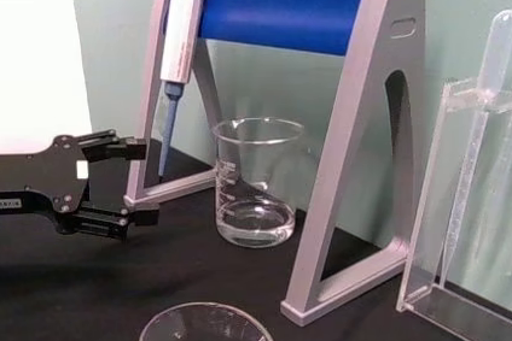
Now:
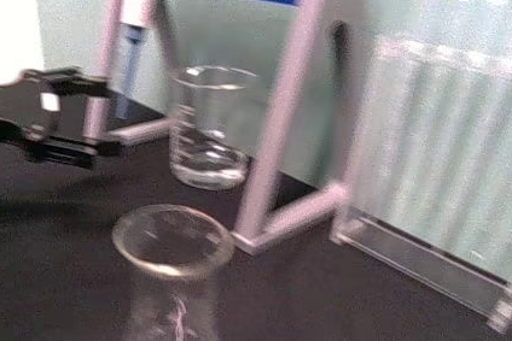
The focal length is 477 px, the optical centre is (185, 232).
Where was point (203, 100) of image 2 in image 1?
[247, 155]
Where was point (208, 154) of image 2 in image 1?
[252, 209]
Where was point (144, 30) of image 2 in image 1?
[183, 86]
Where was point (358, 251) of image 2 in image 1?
[426, 323]
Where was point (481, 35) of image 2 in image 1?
out of view
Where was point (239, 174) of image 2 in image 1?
[287, 228]
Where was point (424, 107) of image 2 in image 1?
[499, 159]
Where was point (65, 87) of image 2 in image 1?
[100, 150]
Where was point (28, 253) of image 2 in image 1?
[61, 325]
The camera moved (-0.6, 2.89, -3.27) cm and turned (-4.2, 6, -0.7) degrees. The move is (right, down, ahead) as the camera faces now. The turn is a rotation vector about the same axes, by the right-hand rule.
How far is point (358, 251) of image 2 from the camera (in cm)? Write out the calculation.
Same point in image 1: (426, 323)
Lens distortion: small
With the camera's turn undone = (426, 323) rotated by (4.2, -6, 0.7) degrees = (363, 286)
Disparity in y = 286 - 251 = 35 px
Pixels from centre = 286 - 232 = 54 px
Depth = (focal length * move down - pixels from centre * move ahead) / disparity = (477 * 2.89 - 54 * (-3.27)) / 35 = (1378.53 - (-176.58)) / 35 = 1555.11 / 35 = 44.4 cm
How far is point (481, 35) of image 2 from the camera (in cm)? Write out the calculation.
Same point in image 1: out of view, so can't triangulate
Depth by eye ≈ 32.1 cm
